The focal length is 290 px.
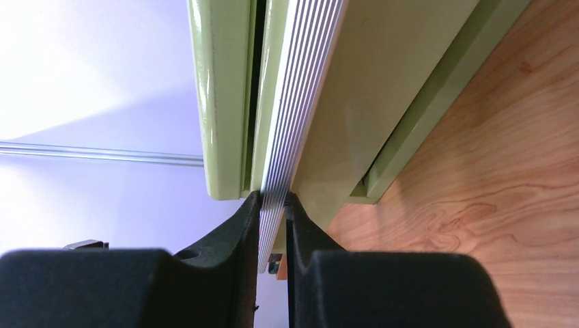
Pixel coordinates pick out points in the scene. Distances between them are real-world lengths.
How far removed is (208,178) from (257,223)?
150 millimetres

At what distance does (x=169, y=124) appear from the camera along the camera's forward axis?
768 mm

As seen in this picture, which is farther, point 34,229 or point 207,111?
point 34,229

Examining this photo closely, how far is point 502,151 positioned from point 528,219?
4.0 centimetres

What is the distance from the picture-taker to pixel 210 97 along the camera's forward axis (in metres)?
0.17

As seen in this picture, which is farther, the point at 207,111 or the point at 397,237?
the point at 397,237

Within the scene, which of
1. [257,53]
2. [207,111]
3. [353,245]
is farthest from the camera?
[353,245]

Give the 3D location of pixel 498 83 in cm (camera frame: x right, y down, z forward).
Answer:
(12.3, -4.6, 16.9)

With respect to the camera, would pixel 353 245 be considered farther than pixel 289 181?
Yes

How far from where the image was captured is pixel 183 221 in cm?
90.5

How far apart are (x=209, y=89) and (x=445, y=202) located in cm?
17.7

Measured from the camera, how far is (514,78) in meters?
0.16

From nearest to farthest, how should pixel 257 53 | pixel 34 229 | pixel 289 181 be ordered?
pixel 289 181
pixel 257 53
pixel 34 229

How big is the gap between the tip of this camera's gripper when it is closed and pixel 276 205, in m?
0.002

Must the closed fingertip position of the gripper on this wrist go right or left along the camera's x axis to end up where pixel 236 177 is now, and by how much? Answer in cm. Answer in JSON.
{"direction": "left", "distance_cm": 3.7}

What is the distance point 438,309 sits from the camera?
0.101 feet

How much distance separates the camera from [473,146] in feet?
0.61

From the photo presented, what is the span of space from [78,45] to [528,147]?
64.1cm

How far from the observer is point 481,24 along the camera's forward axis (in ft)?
0.53

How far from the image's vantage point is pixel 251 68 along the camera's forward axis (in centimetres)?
16.0

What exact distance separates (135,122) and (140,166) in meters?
0.23

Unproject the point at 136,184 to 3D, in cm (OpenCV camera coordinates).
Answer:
(-47.9, 6.9, 93.1)

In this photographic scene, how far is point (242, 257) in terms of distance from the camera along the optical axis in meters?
0.08

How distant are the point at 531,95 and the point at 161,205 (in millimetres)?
938

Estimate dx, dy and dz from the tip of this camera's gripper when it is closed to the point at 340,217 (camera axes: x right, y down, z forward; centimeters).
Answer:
(8.6, 6.3, 29.1)

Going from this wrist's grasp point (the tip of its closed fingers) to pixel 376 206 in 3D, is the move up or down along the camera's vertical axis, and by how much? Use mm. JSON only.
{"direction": "down", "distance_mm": 29}

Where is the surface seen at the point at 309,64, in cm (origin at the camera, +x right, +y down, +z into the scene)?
(0.7, -3.1, 9.2)
